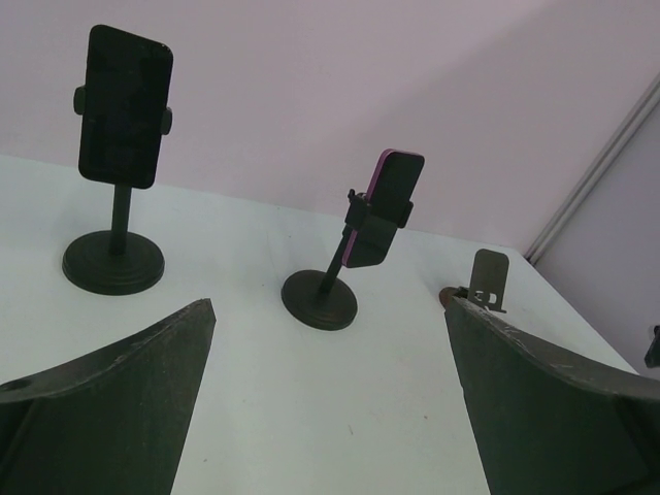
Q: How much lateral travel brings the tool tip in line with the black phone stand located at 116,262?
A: 10.2 inches left
